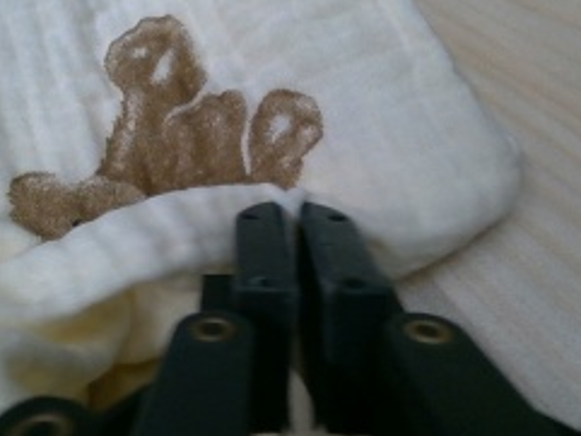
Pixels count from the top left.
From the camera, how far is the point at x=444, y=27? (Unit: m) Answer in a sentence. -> Seen from the camera, the point at x=444, y=27 lies at a depth of 0.137 m.
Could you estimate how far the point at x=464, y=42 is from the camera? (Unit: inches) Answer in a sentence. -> The camera is separated from the point at x=464, y=42 by 5.3 in.
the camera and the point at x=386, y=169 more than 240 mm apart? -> no
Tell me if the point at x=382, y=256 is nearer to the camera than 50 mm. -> no
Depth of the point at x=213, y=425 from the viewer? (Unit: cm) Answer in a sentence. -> Looking through the camera, the point at x=213, y=425 is about 5.3 cm away.
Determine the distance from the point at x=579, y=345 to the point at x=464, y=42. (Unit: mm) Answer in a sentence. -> distance from the point at x=579, y=345 to the point at x=464, y=42 is roughly 75 mm
